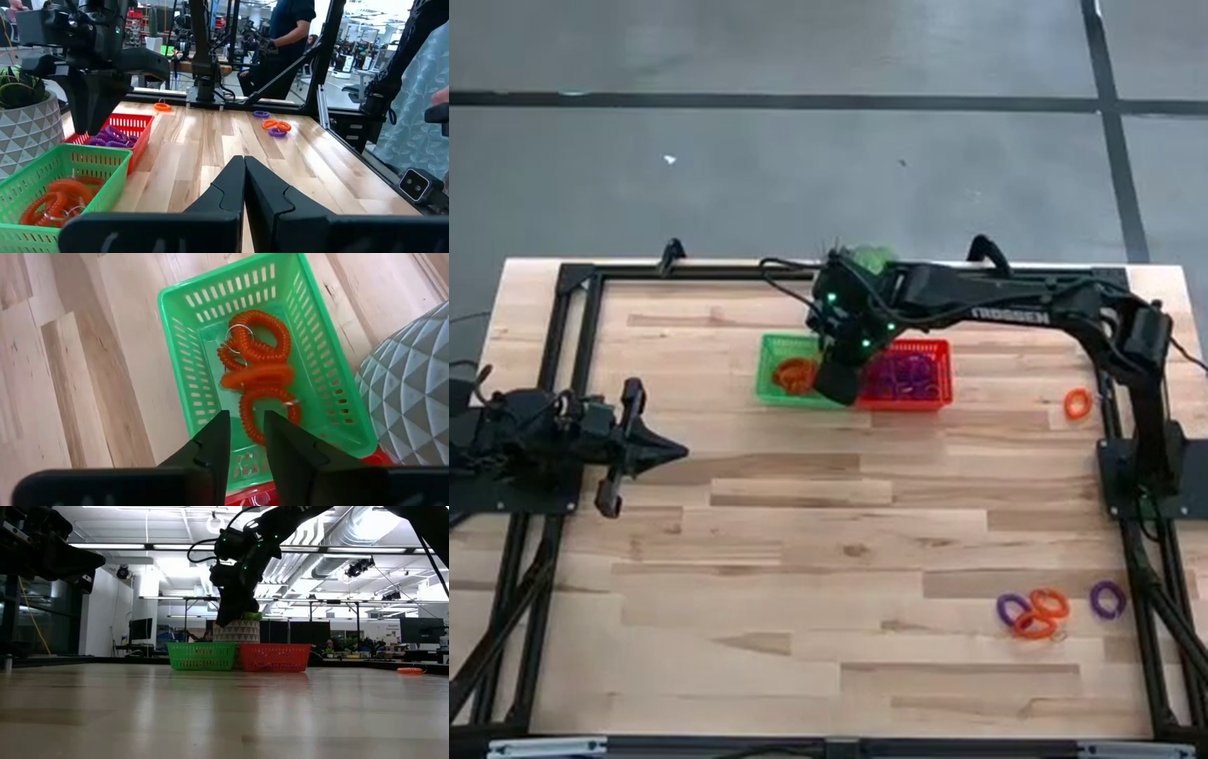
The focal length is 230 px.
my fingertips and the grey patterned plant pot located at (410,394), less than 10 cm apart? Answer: Yes
